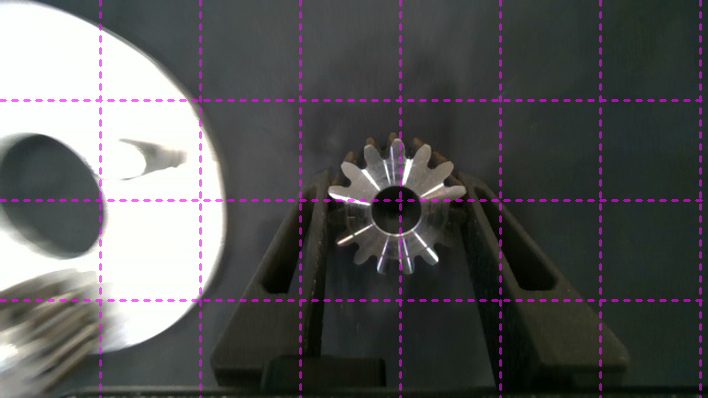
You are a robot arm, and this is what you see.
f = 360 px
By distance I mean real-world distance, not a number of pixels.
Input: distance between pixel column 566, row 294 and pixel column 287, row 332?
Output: 57 millimeters.
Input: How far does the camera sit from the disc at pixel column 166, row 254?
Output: 141 millimeters.
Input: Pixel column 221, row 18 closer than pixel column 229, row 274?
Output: Yes.
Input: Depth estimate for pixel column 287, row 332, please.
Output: 68 millimeters.
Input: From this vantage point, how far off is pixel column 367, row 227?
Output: 111 millimeters.
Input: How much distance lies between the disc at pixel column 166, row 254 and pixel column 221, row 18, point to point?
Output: 91 millimeters.
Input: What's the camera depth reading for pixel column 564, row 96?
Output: 127 millimeters.
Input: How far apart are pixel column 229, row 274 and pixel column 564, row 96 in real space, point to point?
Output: 146 millimeters.
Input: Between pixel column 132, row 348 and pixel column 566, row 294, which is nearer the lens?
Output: Pixel column 566, row 294.
